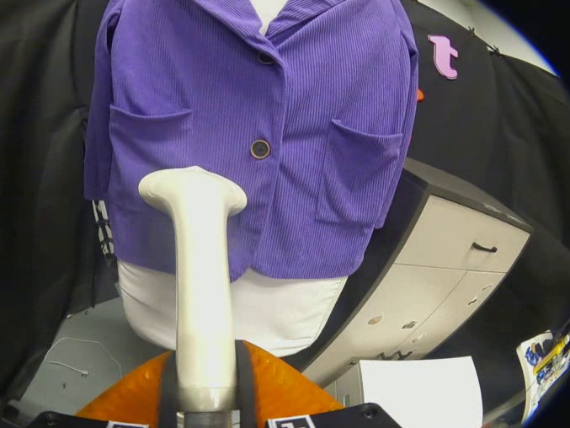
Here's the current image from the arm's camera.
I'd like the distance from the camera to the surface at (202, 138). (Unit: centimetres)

roughly 30.8 centimetres

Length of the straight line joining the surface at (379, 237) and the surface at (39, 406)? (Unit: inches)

roughly 59.0 inches

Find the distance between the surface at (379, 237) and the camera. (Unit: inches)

roughly 20.0 inches

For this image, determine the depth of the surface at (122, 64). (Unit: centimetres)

roughly 24.4 centimetres

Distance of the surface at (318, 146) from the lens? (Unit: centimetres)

roughly 33.8 centimetres

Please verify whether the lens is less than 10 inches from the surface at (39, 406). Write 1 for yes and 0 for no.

0

